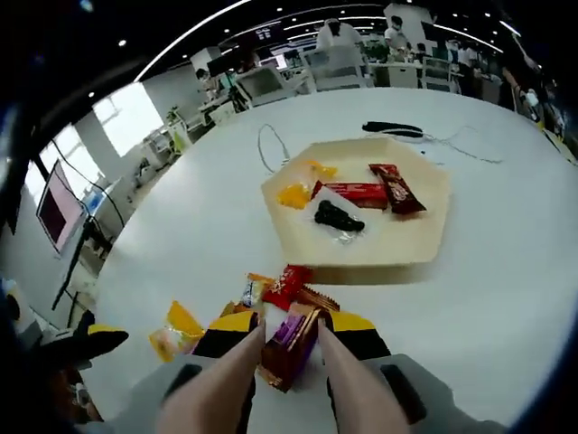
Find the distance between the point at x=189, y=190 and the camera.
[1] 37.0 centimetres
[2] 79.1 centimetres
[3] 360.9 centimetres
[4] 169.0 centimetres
[1]

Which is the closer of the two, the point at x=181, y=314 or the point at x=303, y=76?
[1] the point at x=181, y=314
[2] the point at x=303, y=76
[1]

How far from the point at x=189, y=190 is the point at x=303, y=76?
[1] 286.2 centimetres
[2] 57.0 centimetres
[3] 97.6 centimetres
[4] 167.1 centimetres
[4]

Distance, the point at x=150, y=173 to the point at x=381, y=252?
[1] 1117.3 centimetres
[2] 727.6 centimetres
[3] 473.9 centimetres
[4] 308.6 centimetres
[3]

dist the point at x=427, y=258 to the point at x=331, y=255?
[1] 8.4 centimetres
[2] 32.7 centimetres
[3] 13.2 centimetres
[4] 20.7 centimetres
[1]

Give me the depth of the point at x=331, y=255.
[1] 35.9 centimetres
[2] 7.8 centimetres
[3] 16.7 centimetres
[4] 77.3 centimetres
[3]

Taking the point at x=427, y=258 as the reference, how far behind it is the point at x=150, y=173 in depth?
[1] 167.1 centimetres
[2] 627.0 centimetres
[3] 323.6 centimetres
[3]

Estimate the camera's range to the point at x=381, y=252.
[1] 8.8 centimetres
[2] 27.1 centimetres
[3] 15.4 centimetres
[3]

